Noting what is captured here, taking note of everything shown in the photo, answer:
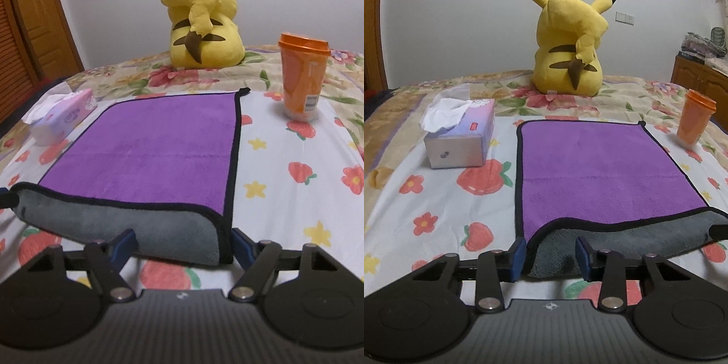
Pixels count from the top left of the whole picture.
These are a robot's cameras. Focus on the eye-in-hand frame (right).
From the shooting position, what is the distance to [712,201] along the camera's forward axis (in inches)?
10.68

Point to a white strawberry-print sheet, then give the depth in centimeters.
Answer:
(439, 201), 23.8 centimeters

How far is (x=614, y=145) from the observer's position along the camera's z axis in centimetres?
36.5

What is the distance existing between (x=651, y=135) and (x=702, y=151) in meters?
0.156

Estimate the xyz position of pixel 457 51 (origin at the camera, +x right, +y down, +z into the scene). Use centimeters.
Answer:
(-67.0, -99.2, 123.7)

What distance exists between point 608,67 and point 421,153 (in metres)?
1.644

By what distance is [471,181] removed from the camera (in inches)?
10.69

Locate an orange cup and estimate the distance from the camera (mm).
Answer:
(694, 120), 356 mm

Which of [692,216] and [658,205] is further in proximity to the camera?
[658,205]

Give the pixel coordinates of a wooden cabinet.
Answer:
(724, 93)

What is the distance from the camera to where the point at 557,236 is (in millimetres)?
171

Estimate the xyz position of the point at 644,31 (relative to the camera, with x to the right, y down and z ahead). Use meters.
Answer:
(0.796, -1.269, 1.246)

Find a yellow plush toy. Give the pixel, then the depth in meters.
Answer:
[570,56], 0.543 meters

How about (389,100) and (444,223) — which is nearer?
(444,223)

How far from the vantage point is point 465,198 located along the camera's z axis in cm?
24.8

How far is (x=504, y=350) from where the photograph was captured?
0.124 ft

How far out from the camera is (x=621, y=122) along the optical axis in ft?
1.489

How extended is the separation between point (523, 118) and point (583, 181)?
0.228 meters

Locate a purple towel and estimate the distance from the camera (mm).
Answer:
[601, 168], 306 mm

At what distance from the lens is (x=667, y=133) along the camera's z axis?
0.451 metres

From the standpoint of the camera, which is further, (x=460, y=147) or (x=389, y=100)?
(x=389, y=100)

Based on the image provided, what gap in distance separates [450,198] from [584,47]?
0.533 meters

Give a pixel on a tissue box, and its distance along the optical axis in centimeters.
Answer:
(461, 134), 26.3 centimeters
